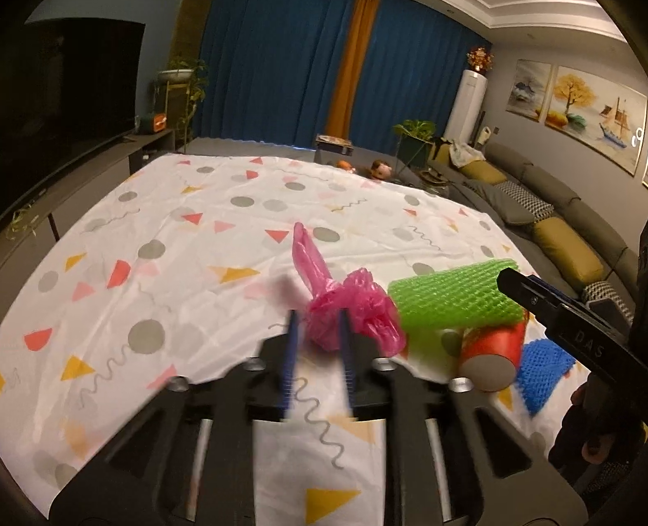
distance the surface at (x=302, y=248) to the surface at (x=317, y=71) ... 3.1 m
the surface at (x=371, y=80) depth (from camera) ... 2.4 m
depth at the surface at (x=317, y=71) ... 2.3 m
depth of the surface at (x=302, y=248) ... 0.2 m
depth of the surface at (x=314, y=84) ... 2.4 m
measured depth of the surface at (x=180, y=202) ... 0.3 m
